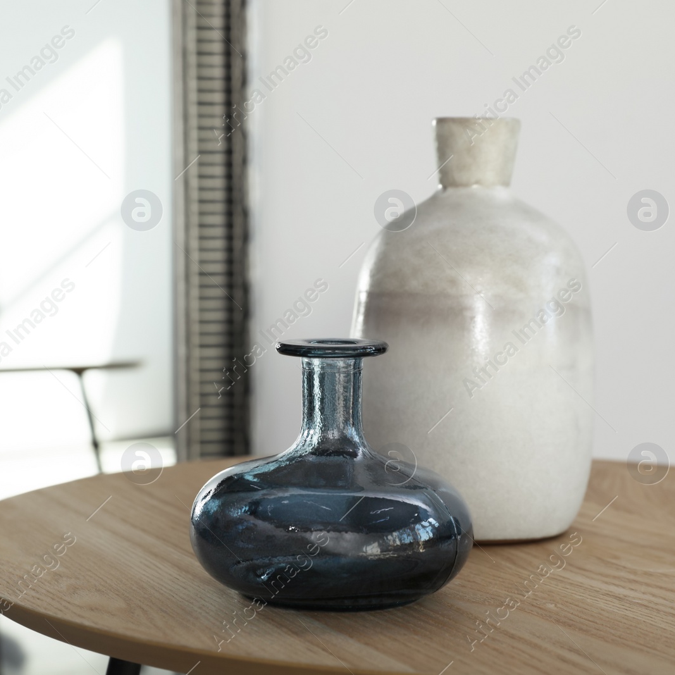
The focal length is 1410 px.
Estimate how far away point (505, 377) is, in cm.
98.1
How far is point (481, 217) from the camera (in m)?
1.005
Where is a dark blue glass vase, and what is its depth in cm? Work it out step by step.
Location: (331, 506)
Edge pixels: (229, 467), (460, 565)
Size in the image = √((460 − 229)² + (565 − 467)²) = 251 px
True size ≈ 14.9 cm
Depth = focal length × true size ÷ size in the image = 1410 × 14.9 ÷ 251 = 83.7 cm
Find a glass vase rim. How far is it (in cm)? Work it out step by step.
Location: (332, 347)
Edge pixels: (276, 347), (388, 348)
Size in the image = √((388 − 276)² + (348 − 347)²) = 112 px
True size ≈ 6.8 cm
Depth = focal length × true size ÷ size in the image = 1410 × 6.8 ÷ 112 = 85.6 cm
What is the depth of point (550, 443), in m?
0.996
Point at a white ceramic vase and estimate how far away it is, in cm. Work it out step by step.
Location: (483, 342)
Edge pixels: (446, 117), (513, 539)
Size in the image = √((513 − 446)² + (539 − 117)²) = 427 px
True size ≈ 30.0 cm
Depth = focal length × true size ÷ size in the image = 1410 × 30.0 ÷ 427 = 99.1 cm
